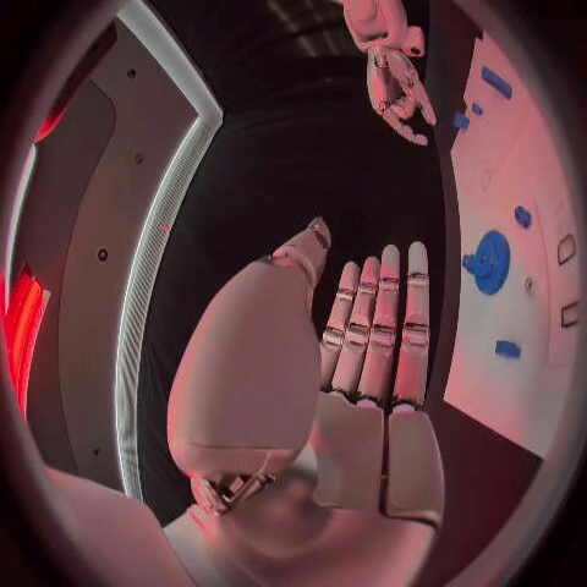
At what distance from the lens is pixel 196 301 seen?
2.235 ft

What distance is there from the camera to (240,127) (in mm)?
1018

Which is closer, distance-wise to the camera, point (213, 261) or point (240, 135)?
point (213, 261)

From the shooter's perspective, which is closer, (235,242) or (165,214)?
(235,242)

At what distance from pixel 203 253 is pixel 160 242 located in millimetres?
525

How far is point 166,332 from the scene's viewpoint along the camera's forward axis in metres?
0.721

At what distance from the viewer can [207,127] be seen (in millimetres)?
1132

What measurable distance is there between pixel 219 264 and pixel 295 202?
1.275 feet

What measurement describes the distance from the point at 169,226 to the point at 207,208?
0.404 m

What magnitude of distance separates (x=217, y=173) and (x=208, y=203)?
0.230 metres

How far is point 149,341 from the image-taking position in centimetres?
77.9

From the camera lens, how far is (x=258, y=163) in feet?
2.553

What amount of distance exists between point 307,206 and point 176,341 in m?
0.801

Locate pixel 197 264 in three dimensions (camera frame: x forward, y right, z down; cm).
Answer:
(73.5, -49.5, -11.4)

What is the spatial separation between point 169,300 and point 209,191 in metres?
0.580

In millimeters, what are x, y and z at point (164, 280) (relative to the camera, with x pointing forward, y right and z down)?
(833, -823, -62)

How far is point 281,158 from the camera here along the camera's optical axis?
2.375ft

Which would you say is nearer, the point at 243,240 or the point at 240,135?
the point at 243,240

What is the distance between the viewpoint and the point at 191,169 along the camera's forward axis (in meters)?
1.048

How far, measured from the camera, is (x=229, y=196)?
783mm

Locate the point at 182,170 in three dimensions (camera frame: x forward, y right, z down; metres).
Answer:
(1.005, -0.920, -0.793)
